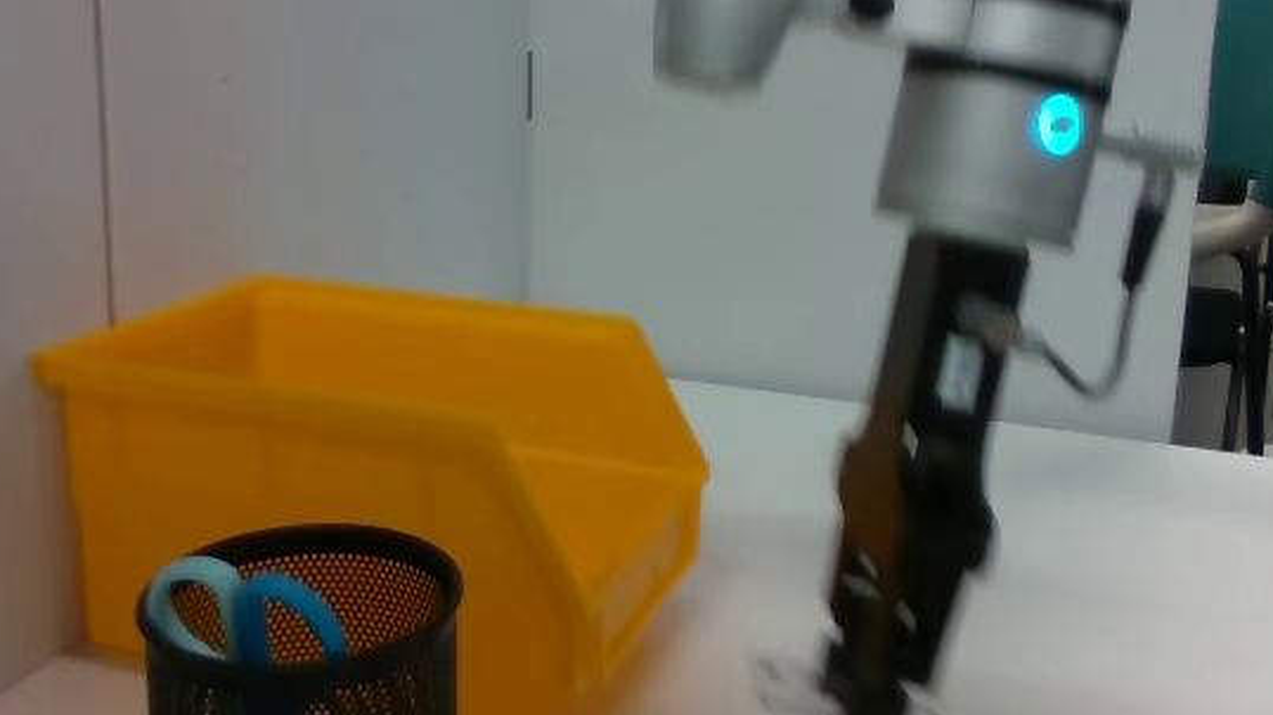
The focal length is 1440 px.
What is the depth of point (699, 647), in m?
0.570
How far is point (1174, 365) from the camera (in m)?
0.834
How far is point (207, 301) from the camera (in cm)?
60.6
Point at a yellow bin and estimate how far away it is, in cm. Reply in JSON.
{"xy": [569, 479], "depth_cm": 59.7}
